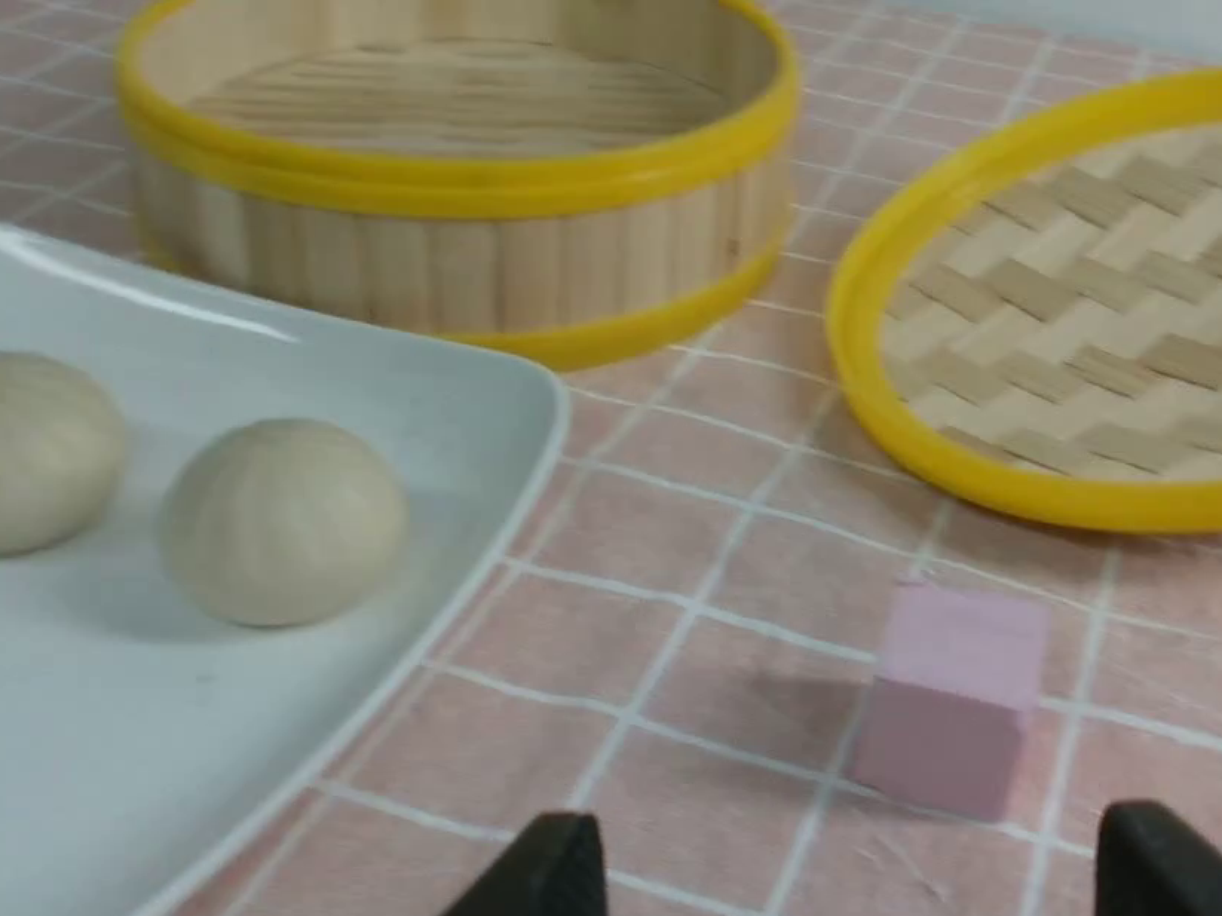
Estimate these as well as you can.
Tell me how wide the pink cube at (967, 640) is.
0.032 meters.
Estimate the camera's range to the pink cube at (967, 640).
0.282 meters.
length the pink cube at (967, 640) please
0.048 meters.
